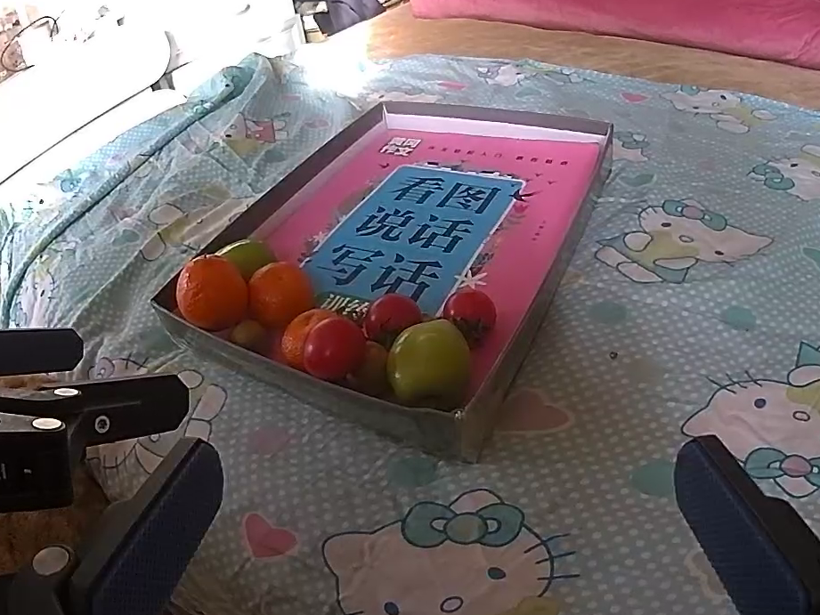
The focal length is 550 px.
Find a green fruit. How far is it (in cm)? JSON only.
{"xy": [430, 360], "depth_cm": 24.4}
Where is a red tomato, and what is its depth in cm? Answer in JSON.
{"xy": [336, 344], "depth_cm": 24.8}
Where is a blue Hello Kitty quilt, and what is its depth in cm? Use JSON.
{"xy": [767, 276], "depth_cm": 31.5}
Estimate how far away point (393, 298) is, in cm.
29.6
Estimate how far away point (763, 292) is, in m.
0.307
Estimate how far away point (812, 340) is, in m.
0.273
